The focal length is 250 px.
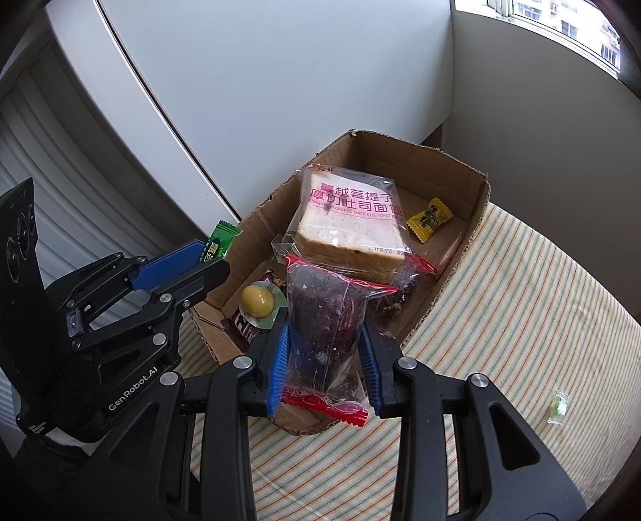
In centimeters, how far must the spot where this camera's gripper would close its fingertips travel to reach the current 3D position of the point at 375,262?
6.1

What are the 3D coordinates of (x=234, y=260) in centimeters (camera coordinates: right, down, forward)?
(-8.5, 0.8, 22.9)

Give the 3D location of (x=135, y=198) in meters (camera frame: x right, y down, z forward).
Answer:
(-0.261, -0.075, 0.266)

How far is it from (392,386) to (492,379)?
0.164 meters

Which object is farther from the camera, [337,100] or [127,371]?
[337,100]

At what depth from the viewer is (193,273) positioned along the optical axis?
131mm

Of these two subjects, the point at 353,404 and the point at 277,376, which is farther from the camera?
the point at 353,404

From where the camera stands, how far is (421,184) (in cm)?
24.6

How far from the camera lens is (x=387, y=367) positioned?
2.89 inches

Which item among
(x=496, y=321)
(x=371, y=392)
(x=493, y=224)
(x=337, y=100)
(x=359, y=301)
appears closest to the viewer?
(x=371, y=392)

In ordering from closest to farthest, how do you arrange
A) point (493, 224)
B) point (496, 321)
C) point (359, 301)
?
1. point (359, 301)
2. point (496, 321)
3. point (493, 224)

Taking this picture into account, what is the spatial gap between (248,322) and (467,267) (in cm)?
21.1

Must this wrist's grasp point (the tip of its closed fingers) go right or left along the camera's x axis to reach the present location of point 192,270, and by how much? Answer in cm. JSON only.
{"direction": "left", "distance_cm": 7.9}

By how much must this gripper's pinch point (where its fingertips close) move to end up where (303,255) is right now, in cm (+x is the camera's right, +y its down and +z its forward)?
(-1.3, -3.5, 3.1)

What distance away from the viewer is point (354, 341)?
0.323 ft

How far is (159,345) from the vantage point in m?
0.090

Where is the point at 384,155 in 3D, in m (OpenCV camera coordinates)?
(0.071, -0.110, 0.258)

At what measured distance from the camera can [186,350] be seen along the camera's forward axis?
235mm

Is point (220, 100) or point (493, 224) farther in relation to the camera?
point (493, 224)

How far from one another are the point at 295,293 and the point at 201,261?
3.55 inches

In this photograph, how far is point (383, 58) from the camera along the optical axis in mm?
277

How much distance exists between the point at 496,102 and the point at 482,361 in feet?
1.954

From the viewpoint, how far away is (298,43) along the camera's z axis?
0.191m

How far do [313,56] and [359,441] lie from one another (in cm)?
38.1

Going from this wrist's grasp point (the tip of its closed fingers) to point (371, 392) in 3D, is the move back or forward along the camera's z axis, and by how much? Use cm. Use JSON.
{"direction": "back", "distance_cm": 5.7}

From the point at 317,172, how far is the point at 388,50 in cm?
26.4

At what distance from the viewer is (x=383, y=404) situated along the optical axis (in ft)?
0.199
